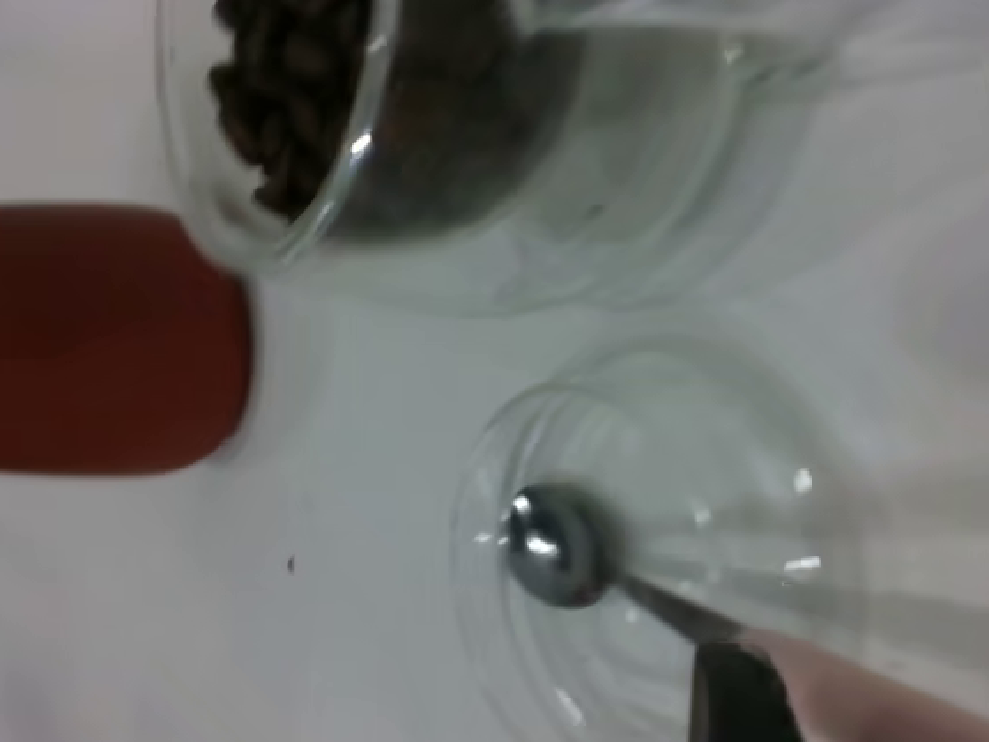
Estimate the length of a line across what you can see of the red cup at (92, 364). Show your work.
Physical size ≈ 8.6 cm
Endpoints: (92, 206), (92, 473)
Size in the image = 473 - 206 = 267 px
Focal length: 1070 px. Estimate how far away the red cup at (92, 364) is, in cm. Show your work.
Distance = focal length · physical size / size in the image = 1070 · 8.6 / 267 = 34.5 cm
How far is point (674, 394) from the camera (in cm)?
21.1
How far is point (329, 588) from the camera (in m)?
0.327
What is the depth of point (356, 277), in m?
0.307
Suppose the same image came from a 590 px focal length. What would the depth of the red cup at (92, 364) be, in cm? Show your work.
Distance = focal length · physical size / size in the image = 590 · 8.6 / 267 = 19.0 cm
